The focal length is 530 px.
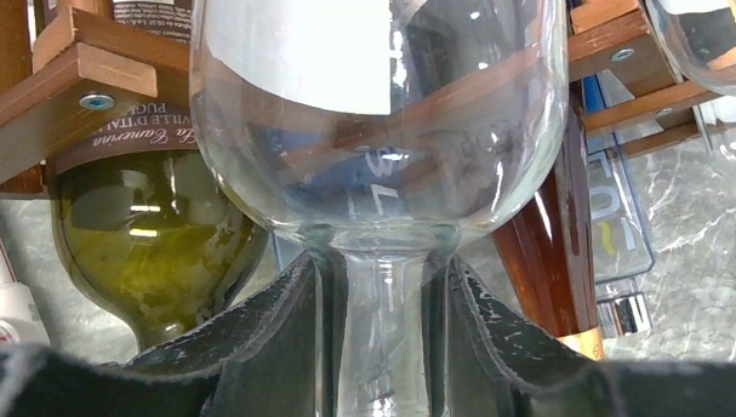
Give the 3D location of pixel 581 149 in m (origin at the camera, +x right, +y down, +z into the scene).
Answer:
(0.099, -0.027, 0.234)

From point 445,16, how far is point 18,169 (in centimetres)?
13.7

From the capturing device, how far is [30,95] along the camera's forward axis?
132 millimetres

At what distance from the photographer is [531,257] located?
0.227 meters

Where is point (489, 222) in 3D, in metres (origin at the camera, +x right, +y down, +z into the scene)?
(0.030, 0.003, 0.127)

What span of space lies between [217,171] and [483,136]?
0.211 feet

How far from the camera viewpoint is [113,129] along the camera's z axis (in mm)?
171

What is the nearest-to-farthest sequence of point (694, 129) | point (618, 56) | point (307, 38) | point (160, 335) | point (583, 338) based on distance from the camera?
1. point (307, 38)
2. point (618, 56)
3. point (160, 335)
4. point (583, 338)
5. point (694, 129)

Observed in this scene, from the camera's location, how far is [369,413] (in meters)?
0.123

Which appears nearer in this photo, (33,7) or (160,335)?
(160,335)

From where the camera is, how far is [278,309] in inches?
3.89

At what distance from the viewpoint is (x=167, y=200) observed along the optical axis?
18.2 centimetres

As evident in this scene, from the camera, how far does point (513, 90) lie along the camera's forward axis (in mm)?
119

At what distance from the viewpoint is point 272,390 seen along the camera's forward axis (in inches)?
3.15

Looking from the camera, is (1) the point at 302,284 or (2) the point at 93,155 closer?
(1) the point at 302,284

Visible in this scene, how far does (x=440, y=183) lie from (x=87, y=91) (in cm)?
8.6

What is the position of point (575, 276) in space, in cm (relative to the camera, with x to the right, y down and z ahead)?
(9.2, 3.0, 22.4)

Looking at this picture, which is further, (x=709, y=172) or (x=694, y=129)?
(x=709, y=172)

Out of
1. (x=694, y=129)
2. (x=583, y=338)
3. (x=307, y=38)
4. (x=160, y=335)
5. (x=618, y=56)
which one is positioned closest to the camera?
(x=307, y=38)

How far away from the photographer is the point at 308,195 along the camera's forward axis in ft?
0.393

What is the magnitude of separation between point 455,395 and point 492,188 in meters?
0.048

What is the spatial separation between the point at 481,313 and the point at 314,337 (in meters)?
0.038

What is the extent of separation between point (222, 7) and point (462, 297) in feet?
0.271
